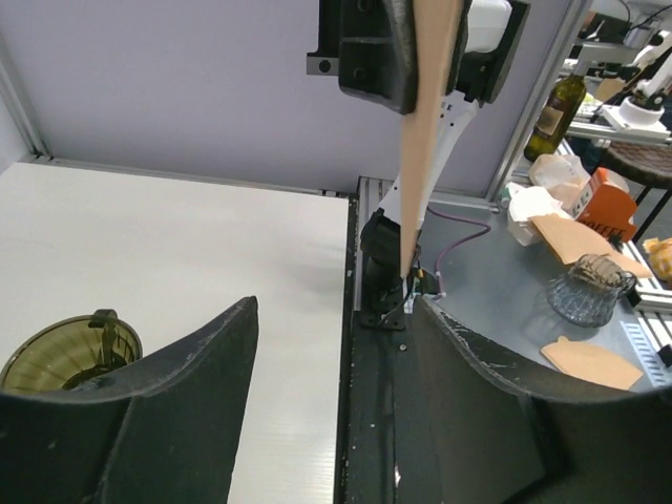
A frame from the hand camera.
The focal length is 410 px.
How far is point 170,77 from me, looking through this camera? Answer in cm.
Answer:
About 79.2 cm.
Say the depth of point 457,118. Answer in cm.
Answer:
About 53.0 cm.
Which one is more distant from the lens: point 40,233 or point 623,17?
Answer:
Point 623,17.
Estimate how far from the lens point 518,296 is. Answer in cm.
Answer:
About 72.2 cm.
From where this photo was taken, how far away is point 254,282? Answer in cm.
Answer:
About 68.2 cm.
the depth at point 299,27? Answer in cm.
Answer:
About 71.5 cm.
